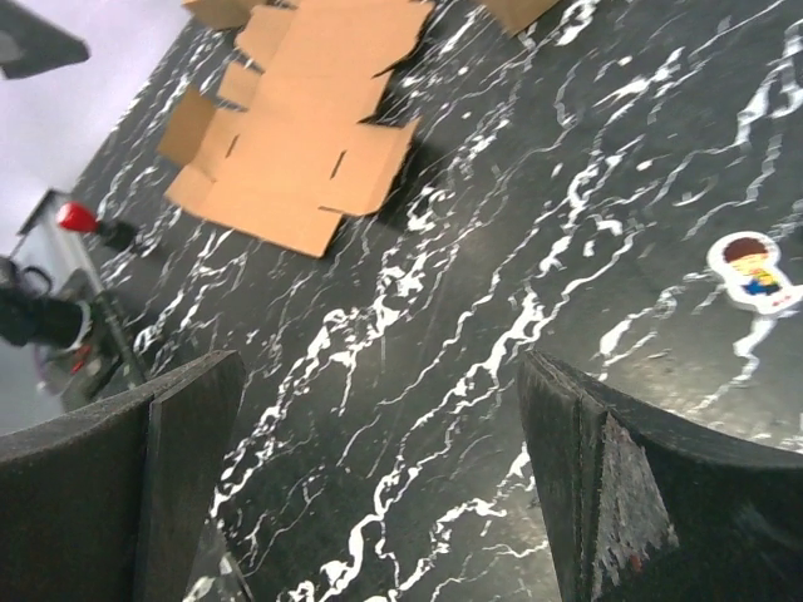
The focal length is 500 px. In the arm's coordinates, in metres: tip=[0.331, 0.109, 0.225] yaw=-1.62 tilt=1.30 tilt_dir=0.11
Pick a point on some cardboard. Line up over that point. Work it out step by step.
Cardboard: at (274, 169)
Going straight down, the gripper lands at: (540, 434)
Offset right in the image ≈ -0.248 m
Offset up in the image ≈ 0.288 m
Image right, in the arm's axes = (cos(yaw), sin(yaw)) = (cos(-1.62), sin(-1.62)) = (-0.049, -0.999)
Image up, in the arm's axes = (-sin(yaw), cos(yaw)) = (0.999, -0.049)
Move = offset right * image right + offset up * image up = -0.248 * (-0.049, -0.999) + 0.288 * (0.999, -0.049) = (0.300, 0.234) m
Goal = tip + move = (0.331, 0.109) + (0.300, 0.234) = (0.631, 0.343) m
Distance to move = sqrt(0.300^2 + 0.234^2) = 0.380 m
Already lined up (within 0.02 m)? 0.380 >= 0.02, so no
